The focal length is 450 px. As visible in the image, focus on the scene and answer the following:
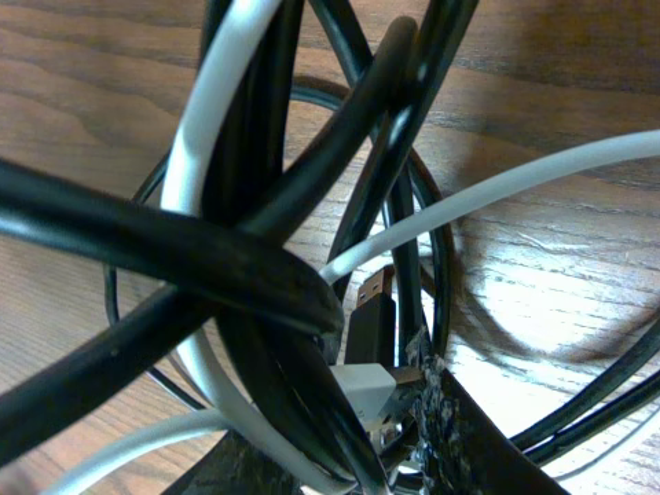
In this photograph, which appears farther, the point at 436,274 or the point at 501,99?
the point at 436,274

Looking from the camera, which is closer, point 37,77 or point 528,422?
point 528,422

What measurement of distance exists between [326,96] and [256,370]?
0.294 ft

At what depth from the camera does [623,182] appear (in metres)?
0.101

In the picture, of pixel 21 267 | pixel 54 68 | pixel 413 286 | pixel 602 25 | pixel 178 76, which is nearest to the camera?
pixel 602 25

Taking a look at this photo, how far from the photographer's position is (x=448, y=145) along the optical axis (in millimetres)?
118

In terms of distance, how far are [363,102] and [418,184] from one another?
55mm

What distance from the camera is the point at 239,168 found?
0.201ft

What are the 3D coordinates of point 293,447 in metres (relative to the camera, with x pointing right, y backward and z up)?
(-0.006, -0.074, -0.033)

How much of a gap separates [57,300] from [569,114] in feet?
0.842

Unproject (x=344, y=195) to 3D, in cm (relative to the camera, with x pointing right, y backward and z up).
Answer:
(0.5, -13.8, 1.6)

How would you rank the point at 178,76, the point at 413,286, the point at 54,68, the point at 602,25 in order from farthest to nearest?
the point at 54,68
the point at 178,76
the point at 413,286
the point at 602,25

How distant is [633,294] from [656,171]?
0.032 m

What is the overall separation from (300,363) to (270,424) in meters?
0.011

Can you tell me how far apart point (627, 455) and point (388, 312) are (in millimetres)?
85

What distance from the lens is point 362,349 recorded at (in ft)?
0.348

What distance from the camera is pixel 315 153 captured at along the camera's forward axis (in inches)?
2.59

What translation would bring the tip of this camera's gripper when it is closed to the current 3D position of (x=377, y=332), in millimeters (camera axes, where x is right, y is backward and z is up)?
(7, -13, 14)

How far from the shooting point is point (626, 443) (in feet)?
0.406

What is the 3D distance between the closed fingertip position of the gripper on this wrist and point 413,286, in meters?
0.038

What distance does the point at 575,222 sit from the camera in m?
0.110

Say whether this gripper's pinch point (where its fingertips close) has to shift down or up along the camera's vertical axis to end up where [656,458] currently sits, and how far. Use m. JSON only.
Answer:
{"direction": "down", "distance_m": 0.025}

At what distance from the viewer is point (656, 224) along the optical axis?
0.332 ft

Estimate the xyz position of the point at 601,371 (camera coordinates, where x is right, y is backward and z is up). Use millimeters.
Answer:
(75, -120, -35)

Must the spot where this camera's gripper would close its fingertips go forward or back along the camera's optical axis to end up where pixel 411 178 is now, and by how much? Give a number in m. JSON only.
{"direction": "forward", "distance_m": 0.026}

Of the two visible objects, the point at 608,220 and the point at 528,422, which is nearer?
the point at 608,220

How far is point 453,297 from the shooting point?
133 mm
